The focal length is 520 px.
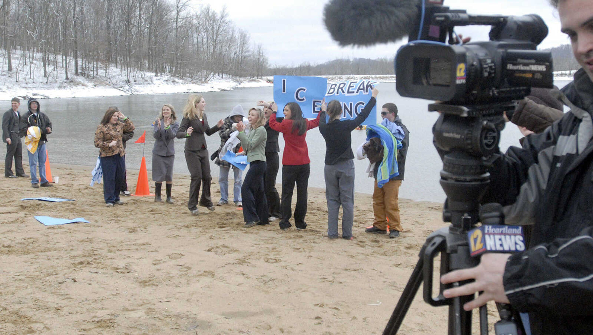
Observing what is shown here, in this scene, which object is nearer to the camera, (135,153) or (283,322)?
(283,322)

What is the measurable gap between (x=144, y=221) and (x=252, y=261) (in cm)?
256

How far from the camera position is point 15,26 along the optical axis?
58.7m

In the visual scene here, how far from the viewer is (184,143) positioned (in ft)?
58.4

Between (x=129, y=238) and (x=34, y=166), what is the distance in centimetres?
476

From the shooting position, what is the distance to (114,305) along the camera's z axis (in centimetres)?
424

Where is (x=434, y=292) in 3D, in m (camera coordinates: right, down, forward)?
(1.35, 1.22, 5.08)

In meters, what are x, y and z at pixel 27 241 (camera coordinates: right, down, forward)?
(-3.18, 0.87, 6.13)

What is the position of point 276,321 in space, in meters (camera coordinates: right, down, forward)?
(-0.15, 1.20, 4.03)

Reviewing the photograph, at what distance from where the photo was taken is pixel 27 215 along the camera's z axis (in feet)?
24.5

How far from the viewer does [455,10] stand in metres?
1.71

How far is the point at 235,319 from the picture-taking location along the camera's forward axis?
405cm

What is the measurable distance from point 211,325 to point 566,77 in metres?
11.2

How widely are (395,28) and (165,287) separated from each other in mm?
3717

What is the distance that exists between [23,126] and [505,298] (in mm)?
10946

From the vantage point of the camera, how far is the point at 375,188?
7.03 m

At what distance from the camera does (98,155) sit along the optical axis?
1482cm

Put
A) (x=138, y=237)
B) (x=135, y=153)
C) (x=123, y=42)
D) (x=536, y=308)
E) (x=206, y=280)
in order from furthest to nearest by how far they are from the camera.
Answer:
(x=123, y=42), (x=135, y=153), (x=138, y=237), (x=206, y=280), (x=536, y=308)

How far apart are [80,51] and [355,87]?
5733 centimetres

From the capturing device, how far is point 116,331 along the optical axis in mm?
3748

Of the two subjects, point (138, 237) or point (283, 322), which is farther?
point (138, 237)

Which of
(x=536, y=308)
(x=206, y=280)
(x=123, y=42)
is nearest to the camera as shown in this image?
(x=536, y=308)

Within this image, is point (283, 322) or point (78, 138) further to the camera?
point (78, 138)
